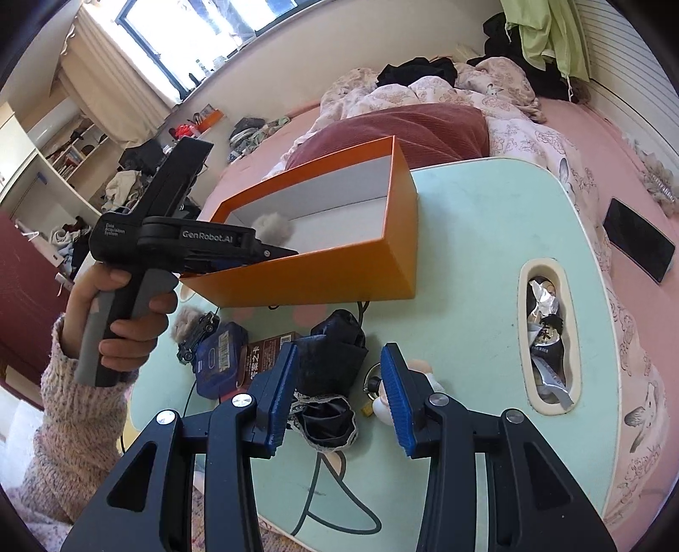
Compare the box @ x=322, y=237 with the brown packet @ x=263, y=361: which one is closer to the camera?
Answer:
The brown packet sits closer.
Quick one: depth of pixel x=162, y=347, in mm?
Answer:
Roughly 347 millimetres.
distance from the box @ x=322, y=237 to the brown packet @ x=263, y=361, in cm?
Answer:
13.9 centimetres
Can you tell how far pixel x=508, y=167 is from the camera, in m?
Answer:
Roughly 0.206 metres from the viewpoint.
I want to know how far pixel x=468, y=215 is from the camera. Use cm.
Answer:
About 20.3 centimetres.
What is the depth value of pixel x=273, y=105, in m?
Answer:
Maybe 1.232 metres.
